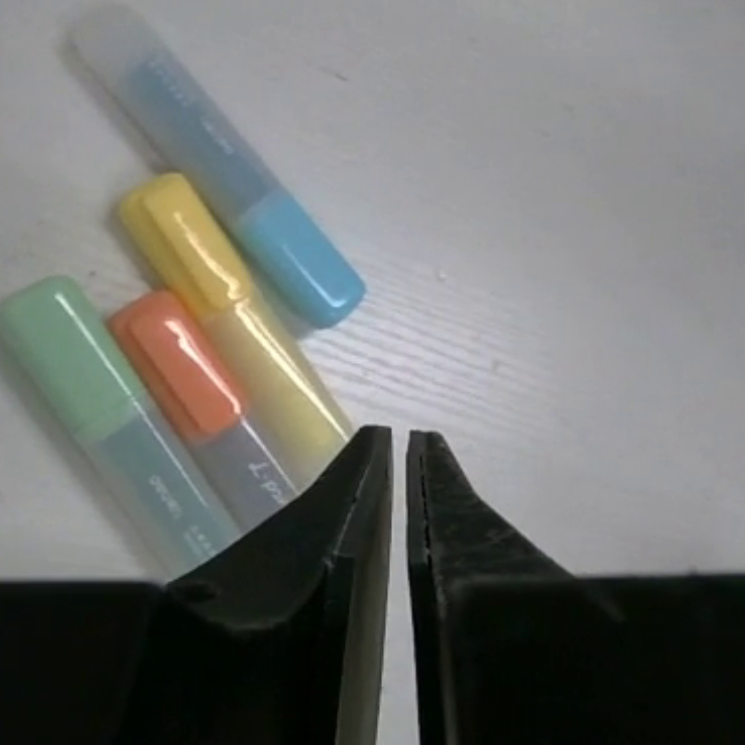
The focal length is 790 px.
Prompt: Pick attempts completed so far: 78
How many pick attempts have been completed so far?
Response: 78 pick attempts have been completed so far.

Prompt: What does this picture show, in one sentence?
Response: Four highlighters with blue, yellow, orange and green caps lie on a pale surface, with a dark gripper at the bottom of the view.

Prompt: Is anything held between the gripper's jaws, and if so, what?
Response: No, the gripper does not appear to be holding anything.

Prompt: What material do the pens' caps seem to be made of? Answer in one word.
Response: Plastic

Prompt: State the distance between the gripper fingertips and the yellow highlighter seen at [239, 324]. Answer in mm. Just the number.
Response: 110

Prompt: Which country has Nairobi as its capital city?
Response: Nairobi is the capital city of Kenya.

